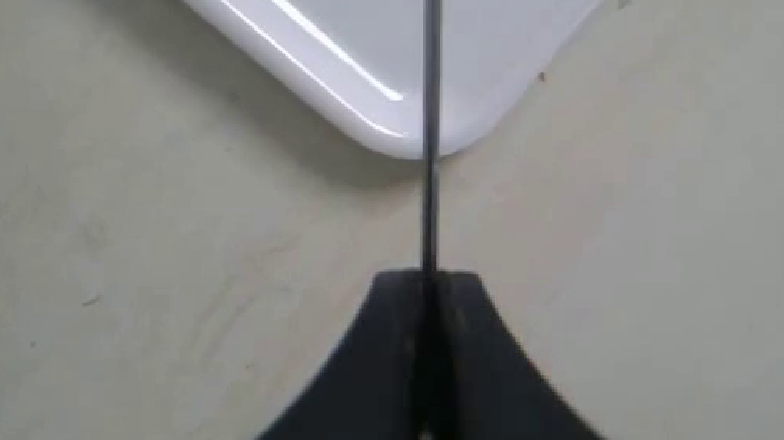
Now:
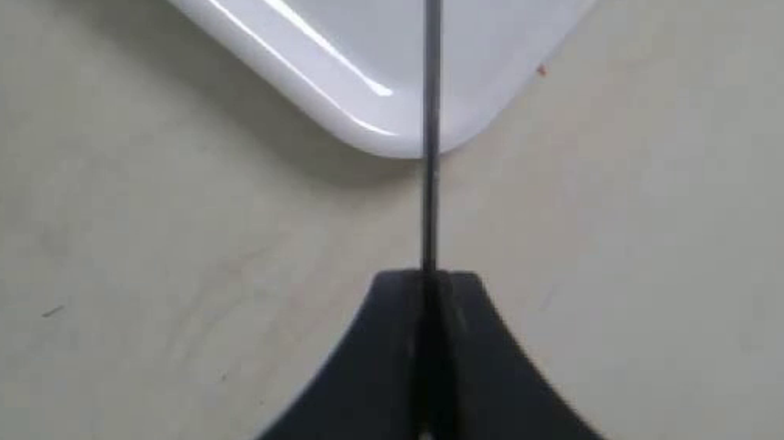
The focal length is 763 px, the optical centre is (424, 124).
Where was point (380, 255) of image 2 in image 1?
[393, 255]
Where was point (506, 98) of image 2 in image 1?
[510, 102]
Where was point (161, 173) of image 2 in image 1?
[187, 173]
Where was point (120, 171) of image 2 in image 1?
[150, 171]
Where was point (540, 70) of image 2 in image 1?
[541, 77]
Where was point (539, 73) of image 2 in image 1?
[540, 80]
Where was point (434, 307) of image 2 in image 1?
on the gripper
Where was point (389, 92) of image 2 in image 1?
[400, 96]
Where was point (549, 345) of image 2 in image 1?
[556, 342]
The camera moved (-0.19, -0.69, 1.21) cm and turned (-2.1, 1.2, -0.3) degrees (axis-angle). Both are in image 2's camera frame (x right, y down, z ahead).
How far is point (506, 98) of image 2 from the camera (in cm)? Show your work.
Match in image 1: (510, 102)
Lens distortion: small
Without the rotation = (510, 102) rotated by (2.1, -1.2, 0.3) degrees = (494, 74)
Shift in y = 74 − 98 = -24 px
Pixels from centre = 74 − 124 = -50 px
Depth = (focal length × move down − pixels from centre × move ahead) / shift = (763 × (-0.69) − (-50) × 1.21) / (-24) = (-526.47 − (-60.5)) / (-24) = -465.97 / (-24) = 19.4 cm
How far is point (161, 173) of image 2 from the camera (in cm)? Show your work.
Match in image 1: (187, 173)
Lens distortion: small
Without the rotation = (187, 173) rotated by (2.1, -1.2, 0.3) degrees = (170, 144)
Shift in y = 144 − 173 = -29 px
Pixels from centre = 144 − 124 = 20 px
Depth = (focal length × move down − pixels from centre × move ahead) / shift = (763 × (-0.69) − 20 × 1.21) / (-29) = (-526.47 − 24.2) / (-29) = -550.67 / (-29) = 19.0 cm
